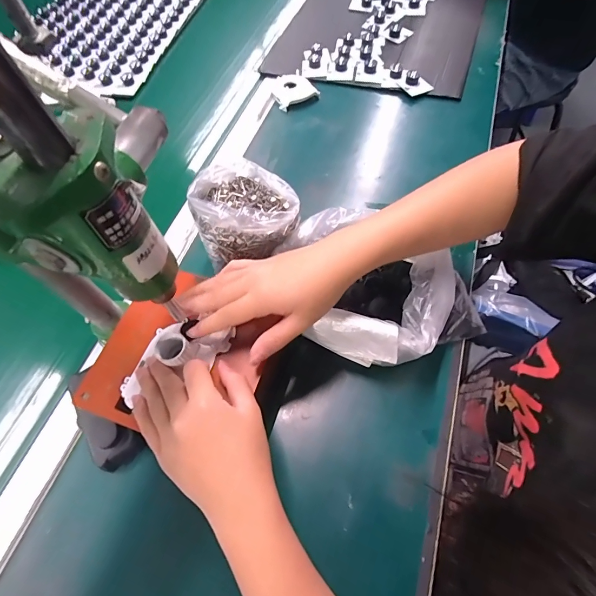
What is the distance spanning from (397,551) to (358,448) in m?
0.086

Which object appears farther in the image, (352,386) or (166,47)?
(166,47)

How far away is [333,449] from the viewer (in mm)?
350

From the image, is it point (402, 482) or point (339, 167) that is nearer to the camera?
point (402, 482)

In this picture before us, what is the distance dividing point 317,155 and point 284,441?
40.6cm

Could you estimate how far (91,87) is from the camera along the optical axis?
0.642 metres

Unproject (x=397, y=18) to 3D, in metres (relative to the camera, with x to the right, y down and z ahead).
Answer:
(0.189, -0.529, 0.678)

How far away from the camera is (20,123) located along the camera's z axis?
0.465 ft

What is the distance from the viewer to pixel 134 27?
724 mm

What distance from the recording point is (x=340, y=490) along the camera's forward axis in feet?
1.078

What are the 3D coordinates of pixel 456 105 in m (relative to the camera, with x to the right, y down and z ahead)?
(0.250, -0.305, 0.565)

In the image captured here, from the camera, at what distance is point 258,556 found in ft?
0.782

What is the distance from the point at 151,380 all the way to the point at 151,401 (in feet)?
0.062

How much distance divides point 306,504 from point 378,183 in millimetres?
412

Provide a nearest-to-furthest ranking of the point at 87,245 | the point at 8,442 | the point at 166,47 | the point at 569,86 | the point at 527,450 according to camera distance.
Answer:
the point at 87,245
the point at 527,450
the point at 8,442
the point at 166,47
the point at 569,86

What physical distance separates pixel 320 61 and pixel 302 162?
0.230 metres

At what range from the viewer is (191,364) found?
0.906 ft

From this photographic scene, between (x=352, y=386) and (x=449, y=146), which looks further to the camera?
(x=449, y=146)

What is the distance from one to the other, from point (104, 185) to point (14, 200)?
3.6 centimetres

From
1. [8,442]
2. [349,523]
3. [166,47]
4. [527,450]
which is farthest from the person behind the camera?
[166,47]

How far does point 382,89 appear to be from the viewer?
591mm

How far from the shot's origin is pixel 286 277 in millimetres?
293

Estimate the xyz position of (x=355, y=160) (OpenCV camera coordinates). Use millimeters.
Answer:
(85, -204, 531)
